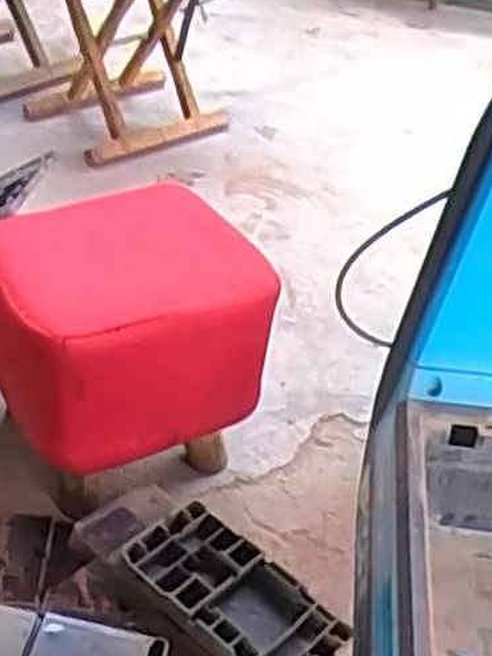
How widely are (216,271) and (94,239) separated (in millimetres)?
138

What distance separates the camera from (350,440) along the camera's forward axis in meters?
1.219

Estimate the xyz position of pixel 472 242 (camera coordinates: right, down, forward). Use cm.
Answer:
(18.3, -6.7, 81.9)

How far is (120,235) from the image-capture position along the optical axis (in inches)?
39.67

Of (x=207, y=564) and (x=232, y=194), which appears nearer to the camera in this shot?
(x=207, y=564)

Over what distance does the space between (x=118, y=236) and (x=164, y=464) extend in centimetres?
29.0

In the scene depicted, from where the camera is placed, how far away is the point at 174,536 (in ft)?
3.107

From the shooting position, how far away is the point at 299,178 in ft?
5.778

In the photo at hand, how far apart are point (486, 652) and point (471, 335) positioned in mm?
267

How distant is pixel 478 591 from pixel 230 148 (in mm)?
1140

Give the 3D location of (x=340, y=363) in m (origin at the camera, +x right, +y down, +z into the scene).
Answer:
(0.130, 0.051, 1.348)

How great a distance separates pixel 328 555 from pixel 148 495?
21.4cm

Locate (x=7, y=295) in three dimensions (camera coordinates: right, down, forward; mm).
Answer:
(-239, -33, 949)

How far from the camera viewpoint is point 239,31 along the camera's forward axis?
7.425 feet

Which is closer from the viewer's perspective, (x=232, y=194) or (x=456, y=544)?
(x=456, y=544)

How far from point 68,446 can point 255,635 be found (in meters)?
0.269

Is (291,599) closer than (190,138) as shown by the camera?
Yes

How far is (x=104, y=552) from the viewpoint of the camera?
93.6 centimetres

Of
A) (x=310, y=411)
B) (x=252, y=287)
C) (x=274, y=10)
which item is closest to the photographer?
(x=252, y=287)

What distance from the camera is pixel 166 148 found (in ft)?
5.661

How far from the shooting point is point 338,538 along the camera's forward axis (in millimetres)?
1076

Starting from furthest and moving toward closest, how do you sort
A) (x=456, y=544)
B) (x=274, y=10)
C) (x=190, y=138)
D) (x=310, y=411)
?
(x=274, y=10)
(x=190, y=138)
(x=310, y=411)
(x=456, y=544)

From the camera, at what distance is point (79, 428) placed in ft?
3.094
